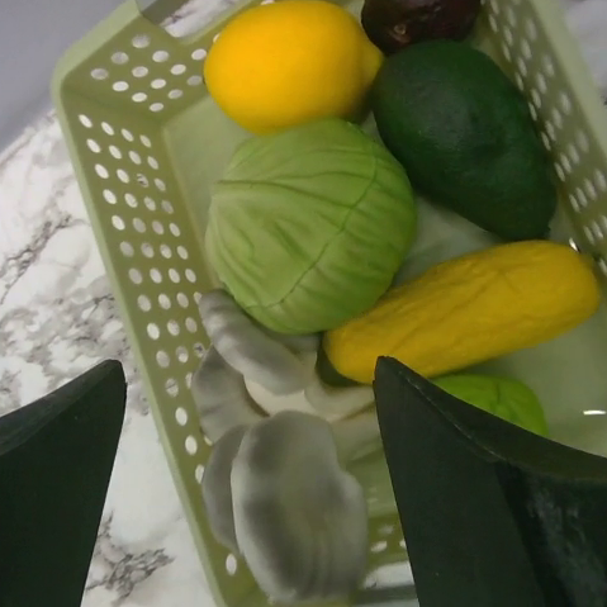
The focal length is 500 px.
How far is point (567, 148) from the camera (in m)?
0.188
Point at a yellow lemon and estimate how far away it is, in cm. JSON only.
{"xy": [292, 62], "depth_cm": 22.2}
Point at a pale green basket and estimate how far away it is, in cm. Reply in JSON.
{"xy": [151, 141], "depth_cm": 30.6}
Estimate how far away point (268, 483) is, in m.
0.192
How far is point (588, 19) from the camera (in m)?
0.226
